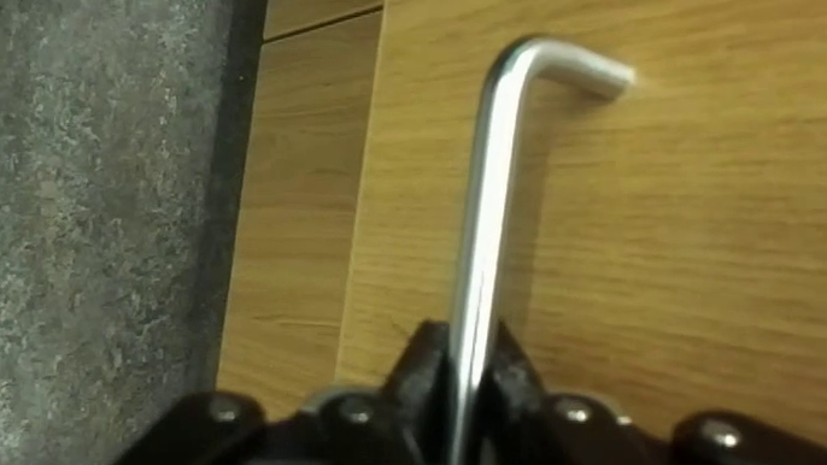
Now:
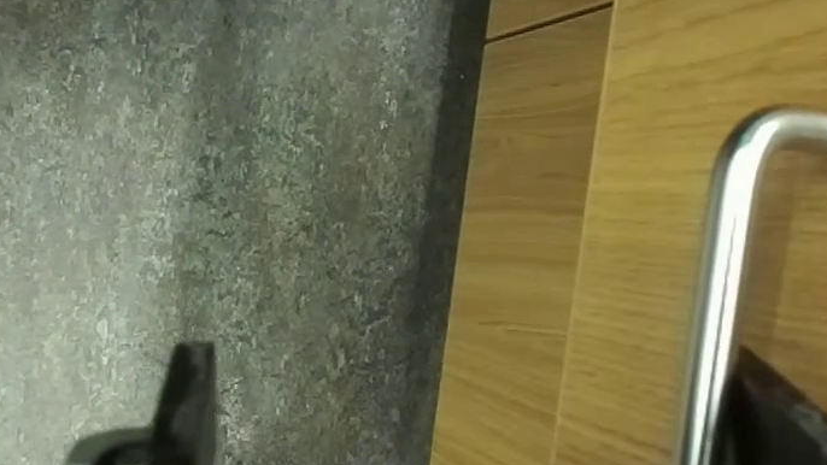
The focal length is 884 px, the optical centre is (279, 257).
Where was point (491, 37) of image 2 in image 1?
[268, 38]
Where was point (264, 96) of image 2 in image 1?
[38, 85]
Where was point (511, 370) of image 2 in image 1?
[285, 362]
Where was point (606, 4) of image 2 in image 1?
[374, 8]
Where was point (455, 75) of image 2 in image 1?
[234, 75]
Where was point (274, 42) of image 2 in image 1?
[48, 29]
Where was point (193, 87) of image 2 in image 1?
out of view
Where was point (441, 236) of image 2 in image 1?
[220, 235]
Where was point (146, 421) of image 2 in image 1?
out of view
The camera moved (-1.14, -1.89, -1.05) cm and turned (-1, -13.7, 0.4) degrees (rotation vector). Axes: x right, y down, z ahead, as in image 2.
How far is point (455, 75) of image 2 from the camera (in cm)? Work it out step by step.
Same point in image 1: (234, 75)
Lens distortion: small
Corrected for the turn = (234, 75) rotated by (1, 13.7, -0.4) degrees = (446, 55)
Disparity in y = 55 − 75 = -20 px
Pixels from centre = 55 − 257 = -202 px
Depth = (focal length × move down − pixels from centre × move ahead) ÷ disparity = (884 × (-1.89) − (-202) × (-1.05)) ÷ (-20) = (-1670.76 − 212.1) ÷ (-20) = -1882.86 ÷ (-20) = 94.1 cm
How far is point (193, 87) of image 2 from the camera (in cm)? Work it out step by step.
Same point in image 1: out of view, so can't triangulate
Depth by eye ≈ 85.5 cm
